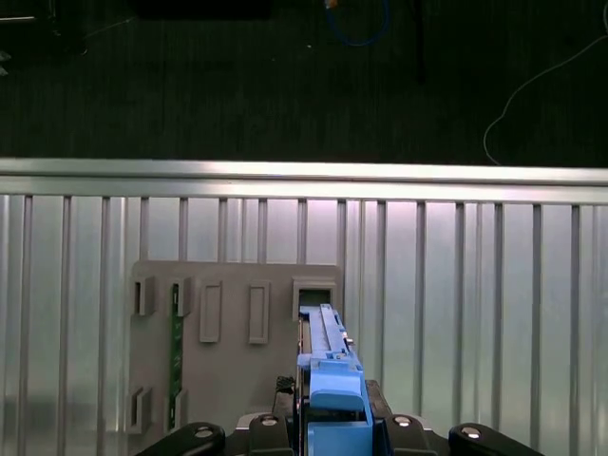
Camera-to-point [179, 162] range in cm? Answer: 37.5 centimetres
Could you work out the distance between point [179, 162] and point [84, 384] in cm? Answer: 24.3 centimetres
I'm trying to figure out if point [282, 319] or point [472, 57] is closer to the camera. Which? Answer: point [282, 319]
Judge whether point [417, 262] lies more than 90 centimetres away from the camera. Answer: no
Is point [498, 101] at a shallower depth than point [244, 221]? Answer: no
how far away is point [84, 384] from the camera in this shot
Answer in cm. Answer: 37.4 centimetres
